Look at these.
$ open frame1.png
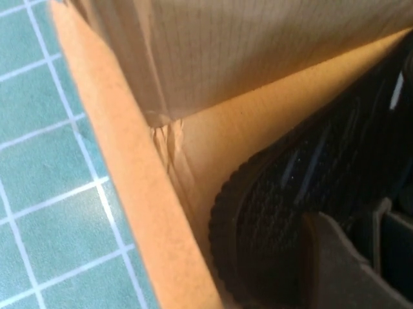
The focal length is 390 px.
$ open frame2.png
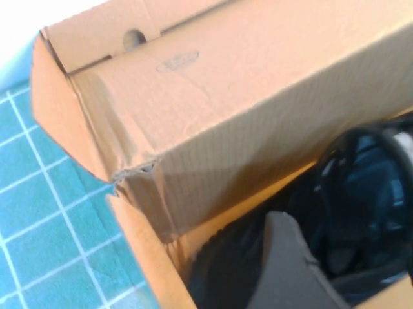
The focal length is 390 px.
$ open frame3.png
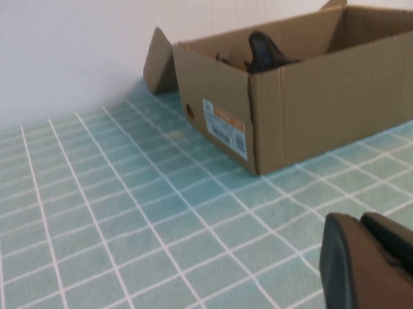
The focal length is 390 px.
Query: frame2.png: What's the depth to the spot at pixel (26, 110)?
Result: 35.3 centimetres
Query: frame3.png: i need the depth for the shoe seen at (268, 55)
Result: 55.8 centimetres
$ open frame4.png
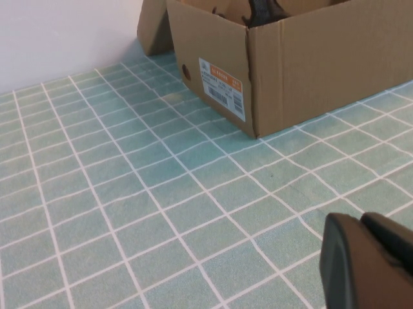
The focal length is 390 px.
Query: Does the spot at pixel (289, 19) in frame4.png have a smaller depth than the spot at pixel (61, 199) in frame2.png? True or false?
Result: false
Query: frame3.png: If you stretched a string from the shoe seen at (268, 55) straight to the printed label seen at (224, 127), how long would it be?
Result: 15.2 centimetres
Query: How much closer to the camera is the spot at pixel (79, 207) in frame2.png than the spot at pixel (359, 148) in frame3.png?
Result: 16.3 centimetres
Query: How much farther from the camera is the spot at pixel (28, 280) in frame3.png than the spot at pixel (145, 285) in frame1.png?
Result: 14.2 centimetres
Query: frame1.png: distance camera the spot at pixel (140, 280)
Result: 21.4 centimetres
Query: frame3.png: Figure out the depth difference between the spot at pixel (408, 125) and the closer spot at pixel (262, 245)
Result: 15.7 centimetres
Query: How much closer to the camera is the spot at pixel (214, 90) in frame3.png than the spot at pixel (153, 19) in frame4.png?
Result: 15.6 centimetres
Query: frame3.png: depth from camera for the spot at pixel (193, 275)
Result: 33.1 centimetres
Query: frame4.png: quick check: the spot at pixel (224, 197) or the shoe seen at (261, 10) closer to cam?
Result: the spot at pixel (224, 197)
